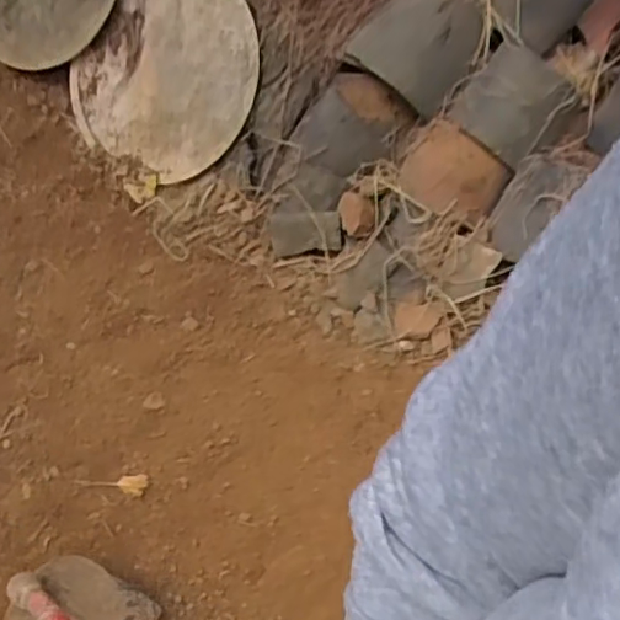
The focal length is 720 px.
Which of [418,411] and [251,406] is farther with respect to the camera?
[251,406]

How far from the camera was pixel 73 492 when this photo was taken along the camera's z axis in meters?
1.111

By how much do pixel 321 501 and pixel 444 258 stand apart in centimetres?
45.5

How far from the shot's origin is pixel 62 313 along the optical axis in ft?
4.110

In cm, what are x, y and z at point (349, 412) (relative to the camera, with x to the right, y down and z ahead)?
(6.7, 17.8, 120.2)

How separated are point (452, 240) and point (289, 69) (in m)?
0.396

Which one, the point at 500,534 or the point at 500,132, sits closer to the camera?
the point at 500,534

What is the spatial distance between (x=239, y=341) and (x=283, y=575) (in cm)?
40.9

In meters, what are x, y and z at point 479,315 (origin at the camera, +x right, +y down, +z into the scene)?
(0.287, 0.017, 1.244)

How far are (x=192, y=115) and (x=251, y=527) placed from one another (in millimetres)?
734

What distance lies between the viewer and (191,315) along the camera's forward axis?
4.159 feet

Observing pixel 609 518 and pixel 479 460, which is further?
pixel 479 460

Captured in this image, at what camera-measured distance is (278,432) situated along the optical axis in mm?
1189

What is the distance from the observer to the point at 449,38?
4.005 ft

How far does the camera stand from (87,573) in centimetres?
97.1

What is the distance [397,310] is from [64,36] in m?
0.793

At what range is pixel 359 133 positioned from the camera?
4.164 ft

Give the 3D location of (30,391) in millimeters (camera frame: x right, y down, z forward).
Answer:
(-472, 141, 1185)

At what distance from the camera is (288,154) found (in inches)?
51.27

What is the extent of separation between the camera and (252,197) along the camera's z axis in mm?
1321

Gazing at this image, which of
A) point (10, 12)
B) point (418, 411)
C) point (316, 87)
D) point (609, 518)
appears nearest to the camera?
point (609, 518)

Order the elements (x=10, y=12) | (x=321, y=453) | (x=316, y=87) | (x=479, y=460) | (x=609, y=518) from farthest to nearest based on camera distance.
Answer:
(x=10, y=12)
(x=316, y=87)
(x=321, y=453)
(x=479, y=460)
(x=609, y=518)

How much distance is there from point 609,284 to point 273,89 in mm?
1196
